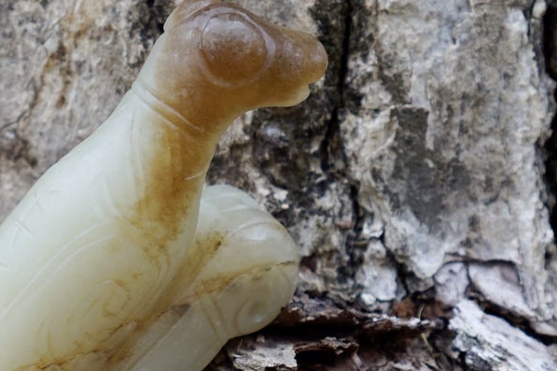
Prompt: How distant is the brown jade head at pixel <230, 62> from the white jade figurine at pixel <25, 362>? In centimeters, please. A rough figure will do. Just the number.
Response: 4

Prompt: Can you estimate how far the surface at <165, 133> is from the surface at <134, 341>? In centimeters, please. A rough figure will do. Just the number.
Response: 3

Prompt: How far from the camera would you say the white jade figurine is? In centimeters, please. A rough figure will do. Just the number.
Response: 21

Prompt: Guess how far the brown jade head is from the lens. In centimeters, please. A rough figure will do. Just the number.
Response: 20

